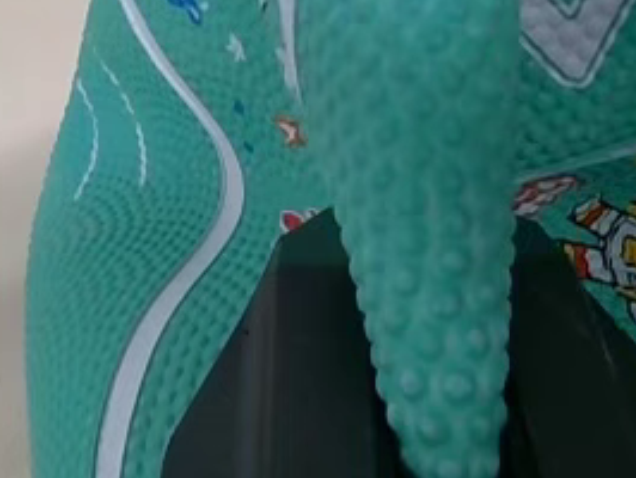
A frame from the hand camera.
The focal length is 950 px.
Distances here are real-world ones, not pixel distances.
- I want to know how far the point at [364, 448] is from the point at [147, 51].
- 8.5 centimeters.
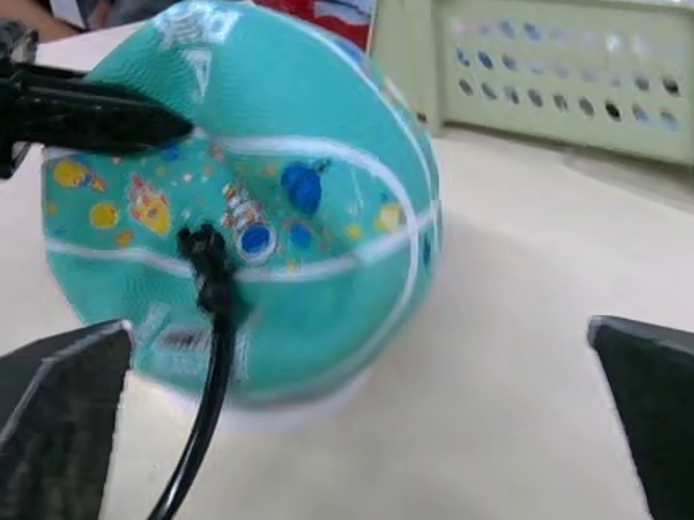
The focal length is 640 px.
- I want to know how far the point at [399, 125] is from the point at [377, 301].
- 6.8 centimeters.
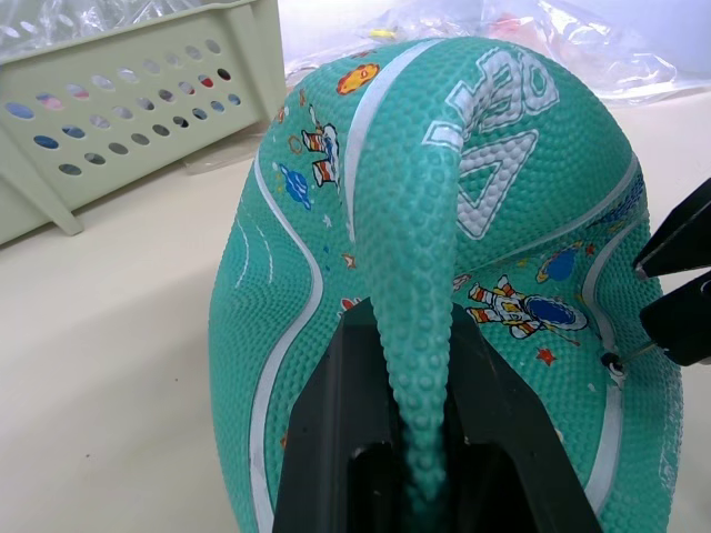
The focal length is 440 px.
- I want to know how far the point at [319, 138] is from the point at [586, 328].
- 9.0 centimeters.
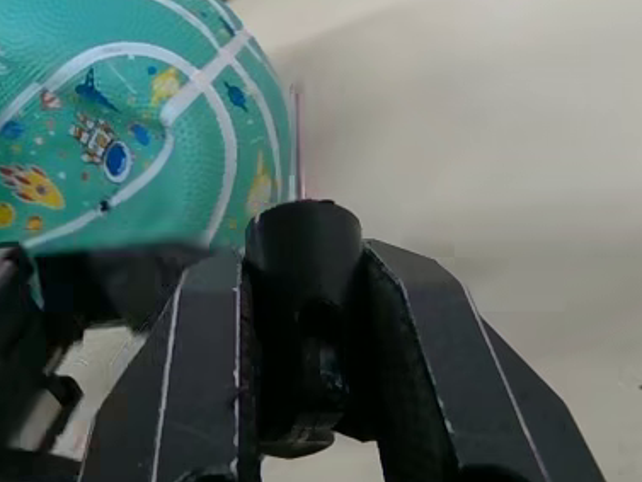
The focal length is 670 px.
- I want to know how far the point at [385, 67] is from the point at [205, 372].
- 31.6 centimeters.
